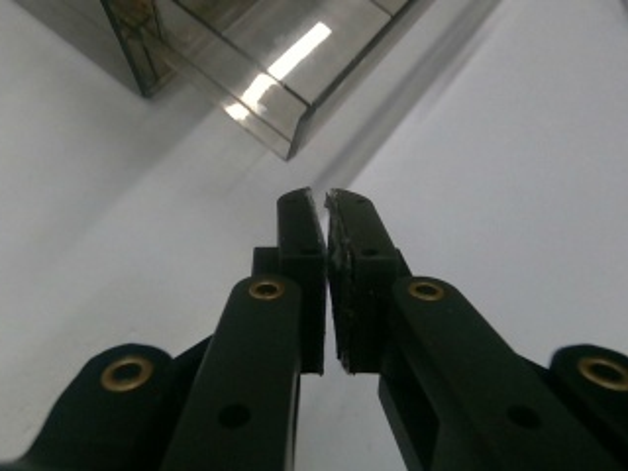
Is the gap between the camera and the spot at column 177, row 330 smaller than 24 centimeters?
yes
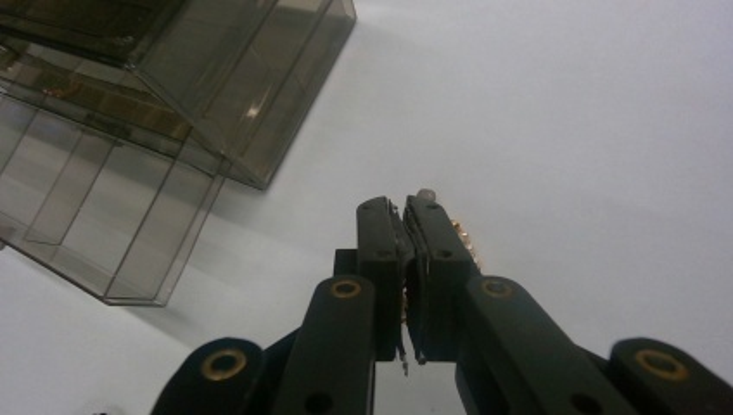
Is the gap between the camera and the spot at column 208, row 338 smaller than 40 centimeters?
yes
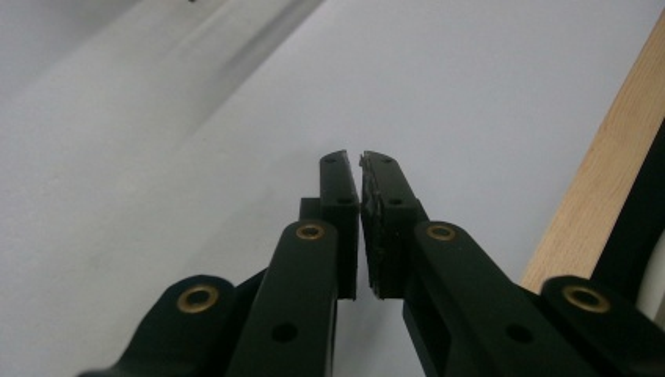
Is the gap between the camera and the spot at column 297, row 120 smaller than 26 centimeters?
yes
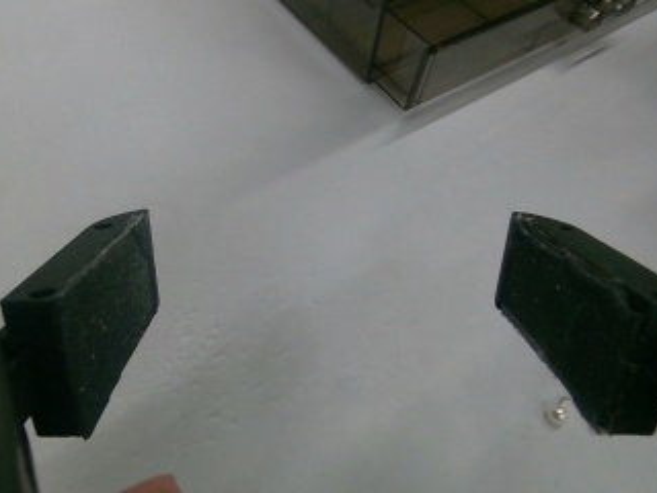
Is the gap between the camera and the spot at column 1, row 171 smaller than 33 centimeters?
yes
